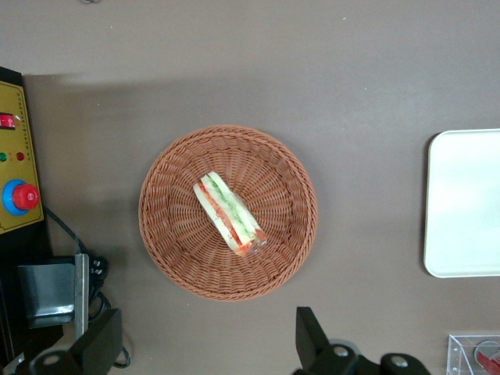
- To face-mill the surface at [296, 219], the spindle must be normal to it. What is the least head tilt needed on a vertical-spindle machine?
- approx. 60°
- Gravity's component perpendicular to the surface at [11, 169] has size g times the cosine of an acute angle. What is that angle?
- approx. 88°
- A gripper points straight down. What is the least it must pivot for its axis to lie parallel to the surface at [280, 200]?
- approx. 87°
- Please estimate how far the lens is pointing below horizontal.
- approx. 83°
